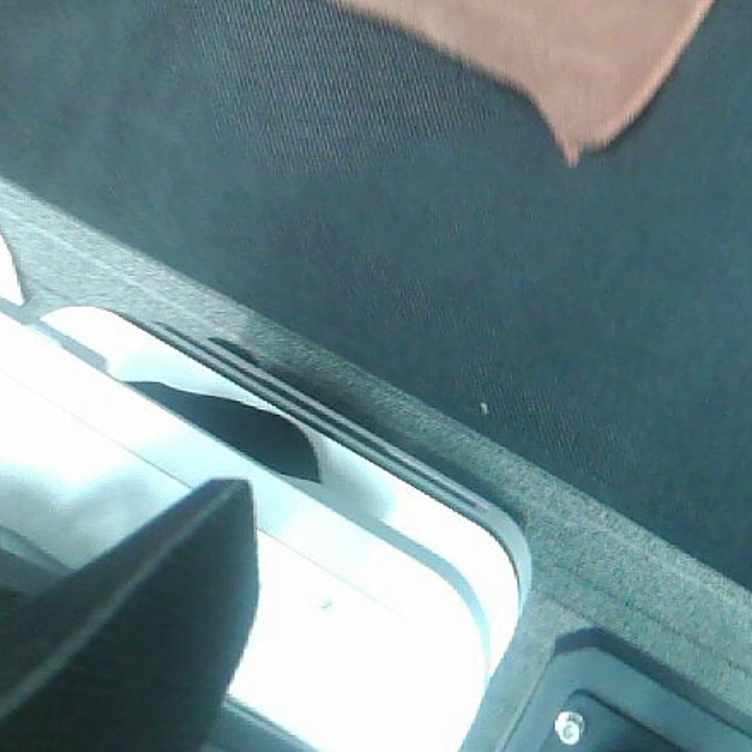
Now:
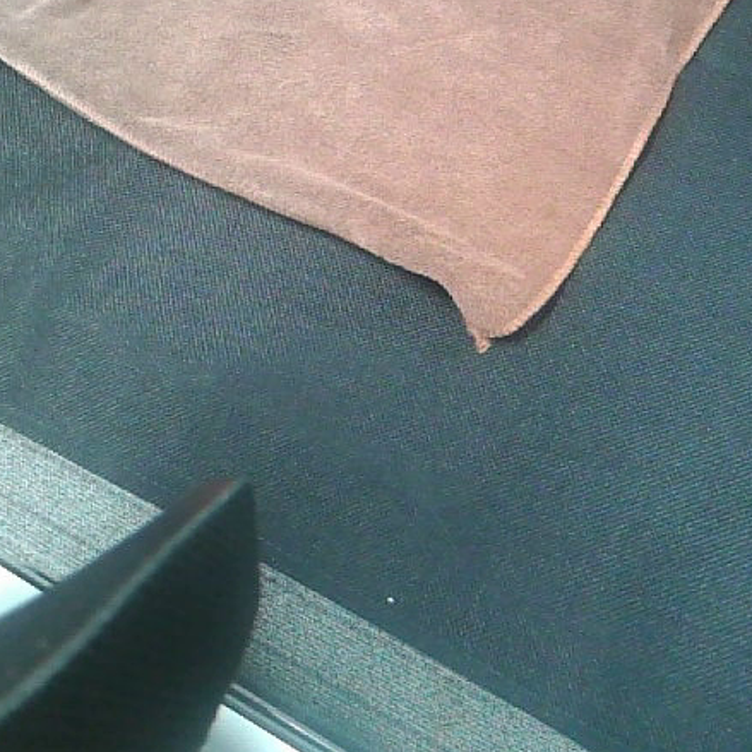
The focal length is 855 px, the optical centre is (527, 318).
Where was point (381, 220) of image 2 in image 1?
[459, 8]
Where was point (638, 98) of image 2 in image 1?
out of view
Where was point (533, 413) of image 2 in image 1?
[627, 227]
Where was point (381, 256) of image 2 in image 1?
[460, 53]
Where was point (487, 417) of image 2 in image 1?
[578, 231]
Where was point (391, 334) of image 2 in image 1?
[475, 140]
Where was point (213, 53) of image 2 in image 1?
out of view
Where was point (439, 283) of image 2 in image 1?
[523, 83]
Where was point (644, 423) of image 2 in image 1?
[747, 238]
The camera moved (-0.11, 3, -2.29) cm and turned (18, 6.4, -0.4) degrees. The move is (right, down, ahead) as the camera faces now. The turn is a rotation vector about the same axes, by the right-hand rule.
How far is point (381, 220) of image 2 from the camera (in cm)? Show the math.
Same point in image 1: (459, 8)
Lens distortion: small
Corrected for the turn = (459, 8) rotated by (-18, -6.4, 0.4) degrees = (369, 286)
Disparity in y = 286 - 220 = 66 px
Pixels from centre = 286 - 318 = -32 px
Depth = (focal length * move down - pixels from centre * move ahead) / disparity = (855 * 3 - (-32) * (-2.29)) / 66 = (2565 - 73.28) / 66 = 2491.72 / 66 = 37.8 cm
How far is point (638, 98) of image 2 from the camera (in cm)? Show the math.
Same point in image 1: out of view, so can't triangulate
Depth: about 41.2 cm
